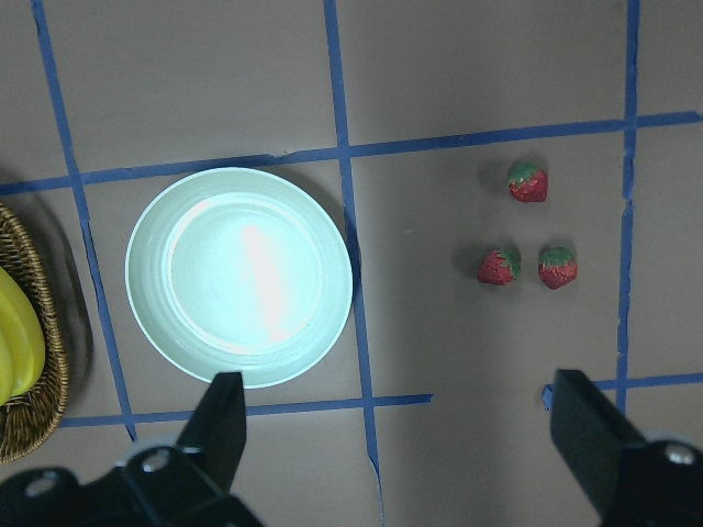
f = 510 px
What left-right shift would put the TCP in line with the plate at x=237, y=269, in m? 0.126 m left
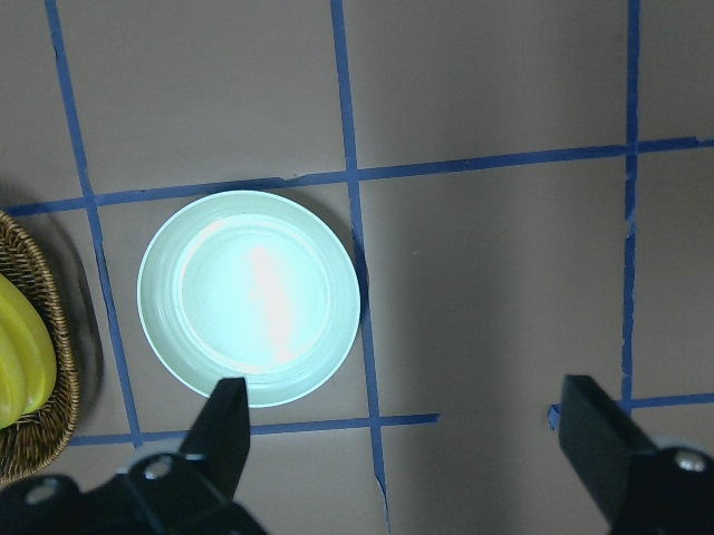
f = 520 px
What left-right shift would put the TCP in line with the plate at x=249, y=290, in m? 0.123 m left
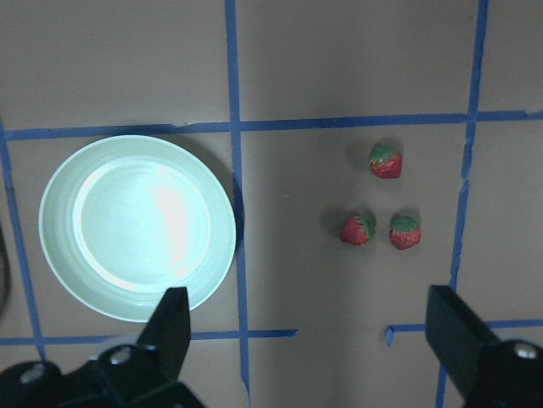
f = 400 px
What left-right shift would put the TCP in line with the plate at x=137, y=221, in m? 0.164 m left
